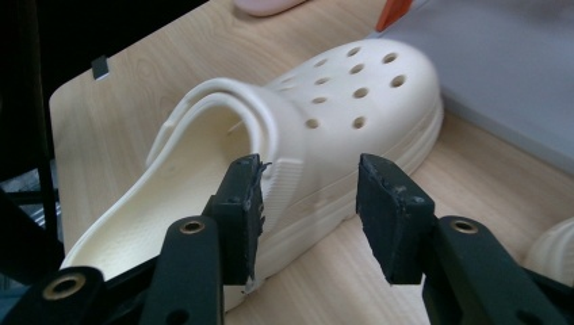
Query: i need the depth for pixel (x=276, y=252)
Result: Maybe 172 millimetres.
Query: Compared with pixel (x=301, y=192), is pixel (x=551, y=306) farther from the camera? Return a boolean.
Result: False
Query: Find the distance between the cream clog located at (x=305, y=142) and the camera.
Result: Its depth is about 148 millimetres.
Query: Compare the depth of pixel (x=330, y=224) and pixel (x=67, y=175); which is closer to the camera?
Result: Pixel (x=330, y=224).
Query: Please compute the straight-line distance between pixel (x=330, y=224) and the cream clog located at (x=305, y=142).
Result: About 65 millimetres.
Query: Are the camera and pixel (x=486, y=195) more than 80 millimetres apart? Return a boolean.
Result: True
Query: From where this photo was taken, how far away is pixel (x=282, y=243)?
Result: Looks like 171 millimetres.
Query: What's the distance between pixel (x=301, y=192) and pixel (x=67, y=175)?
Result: Around 256 millimetres.
